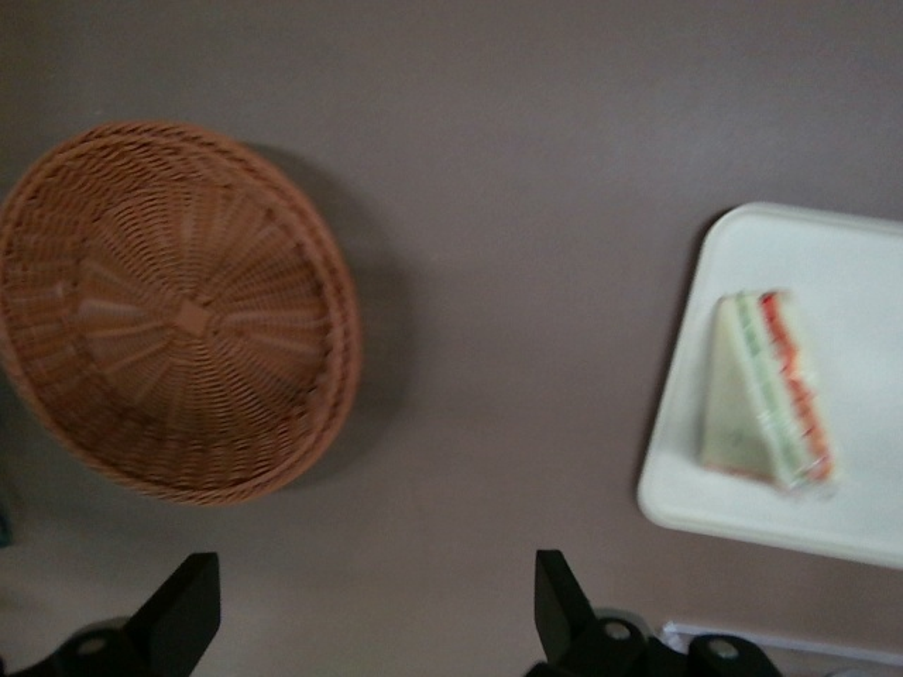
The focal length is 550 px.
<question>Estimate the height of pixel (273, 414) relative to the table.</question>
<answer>2.0 cm</answer>
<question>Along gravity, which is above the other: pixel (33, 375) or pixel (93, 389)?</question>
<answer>pixel (33, 375)</answer>
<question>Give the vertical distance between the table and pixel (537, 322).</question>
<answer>0.0 cm</answer>
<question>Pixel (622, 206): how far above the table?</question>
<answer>0.0 cm</answer>
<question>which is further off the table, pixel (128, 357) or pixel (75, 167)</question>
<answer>pixel (75, 167)</answer>
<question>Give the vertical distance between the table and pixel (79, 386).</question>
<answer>3.3 cm</answer>
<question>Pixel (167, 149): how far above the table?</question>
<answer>3.9 cm</answer>
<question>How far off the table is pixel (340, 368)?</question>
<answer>5.2 cm</answer>
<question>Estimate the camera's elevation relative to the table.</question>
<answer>42.8 cm</answer>
